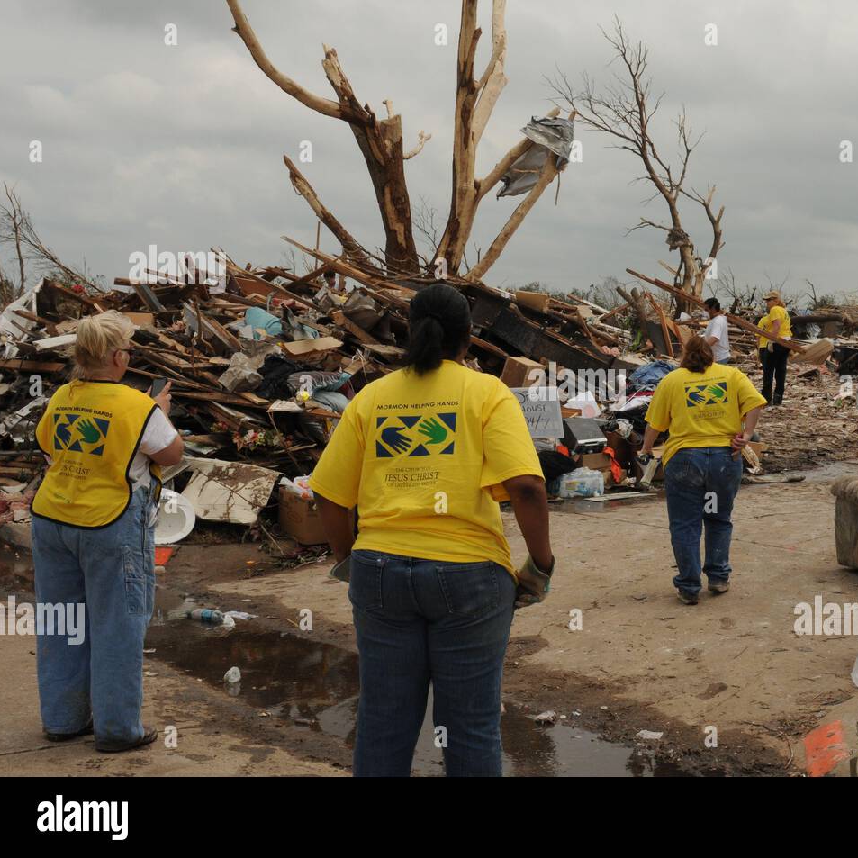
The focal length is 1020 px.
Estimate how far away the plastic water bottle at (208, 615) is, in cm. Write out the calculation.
Endpoints: (188, 612), (223, 619)
Actual size ≈ 24.1 cm
Size in pixels = √((223 − 188)² + (619 − 612)²) = 36 px
Distance from the camera = focal length × actual size ÷ size in pixels = 1020 × 24.1 ÷ 36 = 682.8 cm
